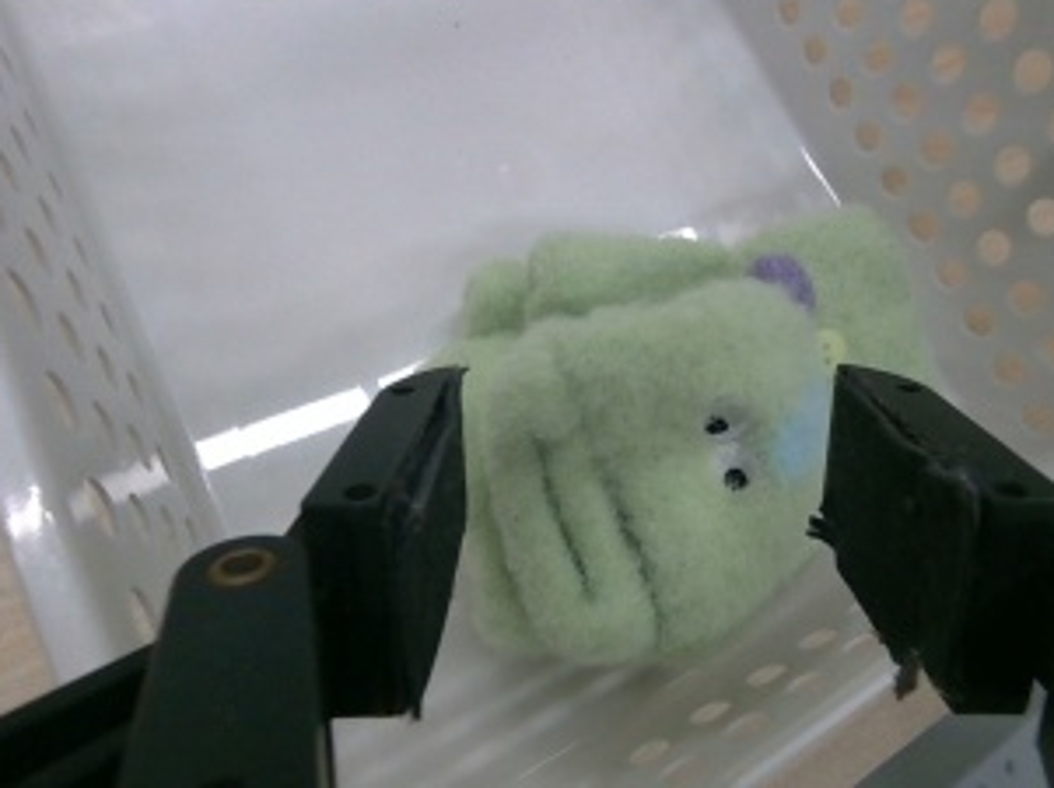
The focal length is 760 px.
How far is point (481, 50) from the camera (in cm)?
21.4
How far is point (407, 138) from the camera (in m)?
0.200
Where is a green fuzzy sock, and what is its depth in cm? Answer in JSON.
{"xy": [653, 348], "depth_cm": 13.2}
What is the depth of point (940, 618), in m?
0.069
